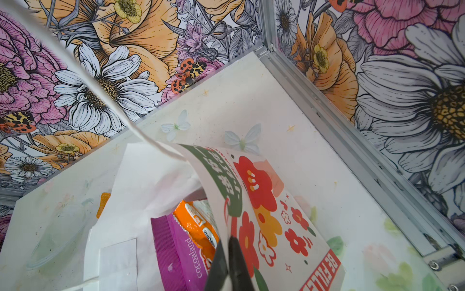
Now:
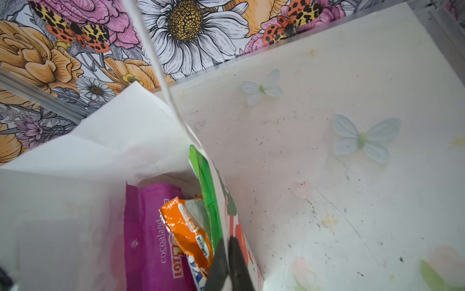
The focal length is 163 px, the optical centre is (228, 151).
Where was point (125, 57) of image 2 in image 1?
[54, 131]
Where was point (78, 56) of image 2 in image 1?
[4, 141]
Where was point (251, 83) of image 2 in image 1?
[168, 124]
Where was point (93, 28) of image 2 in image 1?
[16, 115]
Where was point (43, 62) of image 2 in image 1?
out of view
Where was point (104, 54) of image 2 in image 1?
[32, 133]
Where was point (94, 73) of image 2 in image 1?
[24, 151]
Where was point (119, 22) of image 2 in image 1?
[41, 105]
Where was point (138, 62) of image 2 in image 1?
[68, 132]
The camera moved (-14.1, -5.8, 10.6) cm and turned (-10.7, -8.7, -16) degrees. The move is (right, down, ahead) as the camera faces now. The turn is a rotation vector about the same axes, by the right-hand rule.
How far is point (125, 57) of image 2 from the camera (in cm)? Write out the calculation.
Same point in image 1: (54, 131)
Lens distortion: small, but non-square pixels can throw off triangulation
Estimated depth ~ 50.2 cm
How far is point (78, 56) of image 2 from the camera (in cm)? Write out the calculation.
Same point in image 1: (4, 141)
Lens distortion: small, but non-square pixels can throw off triangulation
Estimated depth ~ 49.0 cm
